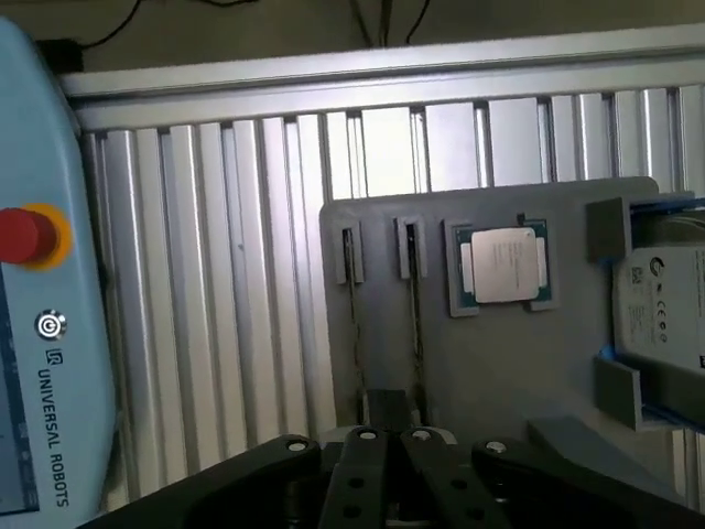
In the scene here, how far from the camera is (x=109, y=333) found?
0.28m

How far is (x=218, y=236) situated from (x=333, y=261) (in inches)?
3.03

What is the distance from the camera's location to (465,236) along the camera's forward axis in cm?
25.2

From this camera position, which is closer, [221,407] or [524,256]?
[524,256]

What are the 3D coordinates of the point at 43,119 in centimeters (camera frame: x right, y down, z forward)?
(-17.0, -8.3, 23.6)

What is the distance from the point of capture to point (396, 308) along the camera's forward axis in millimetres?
265

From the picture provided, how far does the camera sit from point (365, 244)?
0.869 feet

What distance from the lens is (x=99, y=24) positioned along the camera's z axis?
1199 millimetres

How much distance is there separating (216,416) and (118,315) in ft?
0.30

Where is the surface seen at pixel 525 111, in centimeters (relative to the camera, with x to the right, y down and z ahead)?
(10.9, -9.9, 27.0)

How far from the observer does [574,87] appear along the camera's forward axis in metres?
0.27

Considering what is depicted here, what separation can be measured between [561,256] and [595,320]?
45 millimetres

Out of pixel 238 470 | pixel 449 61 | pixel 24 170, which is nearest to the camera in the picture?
pixel 238 470

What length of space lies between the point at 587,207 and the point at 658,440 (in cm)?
15.2

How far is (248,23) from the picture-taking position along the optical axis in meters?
1.18

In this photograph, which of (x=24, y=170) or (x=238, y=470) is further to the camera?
(x=24, y=170)

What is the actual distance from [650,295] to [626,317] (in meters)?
0.03

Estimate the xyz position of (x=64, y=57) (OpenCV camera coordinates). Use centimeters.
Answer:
(-78.1, -57.6, 116.5)

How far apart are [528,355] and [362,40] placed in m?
1.14

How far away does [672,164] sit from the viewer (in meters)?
0.27

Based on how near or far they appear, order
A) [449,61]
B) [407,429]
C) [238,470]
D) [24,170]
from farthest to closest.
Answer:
[449,61] > [24,170] > [407,429] > [238,470]

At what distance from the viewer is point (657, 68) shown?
269 millimetres
